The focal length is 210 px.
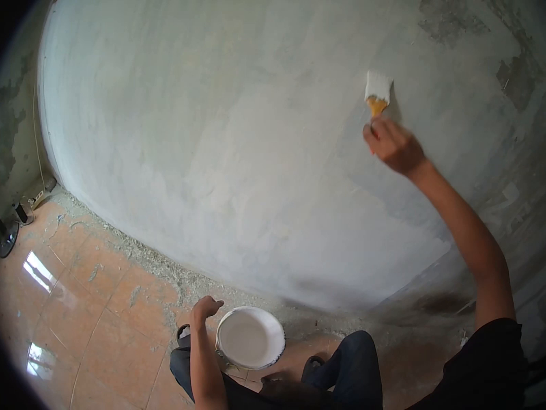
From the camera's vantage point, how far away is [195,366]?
1.140ft

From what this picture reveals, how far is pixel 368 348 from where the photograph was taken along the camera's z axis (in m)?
0.531

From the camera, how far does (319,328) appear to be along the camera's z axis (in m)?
1.015

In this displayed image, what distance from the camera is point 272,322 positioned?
833 mm

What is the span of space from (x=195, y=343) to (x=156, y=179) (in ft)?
1.839

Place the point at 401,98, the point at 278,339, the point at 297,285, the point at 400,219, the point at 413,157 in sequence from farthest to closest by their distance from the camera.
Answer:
1. the point at 297,285
2. the point at 278,339
3. the point at 400,219
4. the point at 401,98
5. the point at 413,157

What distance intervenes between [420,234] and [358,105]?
1.537 ft

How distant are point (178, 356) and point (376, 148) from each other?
0.628m

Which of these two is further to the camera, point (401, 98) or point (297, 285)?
point (297, 285)

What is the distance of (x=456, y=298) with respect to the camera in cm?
82.5

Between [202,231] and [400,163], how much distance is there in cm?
73.6

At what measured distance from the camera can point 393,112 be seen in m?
0.372

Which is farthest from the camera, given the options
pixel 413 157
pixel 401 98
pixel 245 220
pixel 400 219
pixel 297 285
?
pixel 297 285

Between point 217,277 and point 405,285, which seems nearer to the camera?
point 405,285

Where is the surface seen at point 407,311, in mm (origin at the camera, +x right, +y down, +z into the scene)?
(785, 651, 938)

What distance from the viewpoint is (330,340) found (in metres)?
0.964

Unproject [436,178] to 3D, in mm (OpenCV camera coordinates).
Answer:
(269, -44, 268)

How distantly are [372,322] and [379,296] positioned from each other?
0.379 metres

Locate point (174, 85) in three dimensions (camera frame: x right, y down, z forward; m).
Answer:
(-0.271, -0.311, 0.445)

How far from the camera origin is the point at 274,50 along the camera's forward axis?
1.149ft

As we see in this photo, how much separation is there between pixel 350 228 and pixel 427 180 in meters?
0.352

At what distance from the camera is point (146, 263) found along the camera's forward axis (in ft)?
3.261
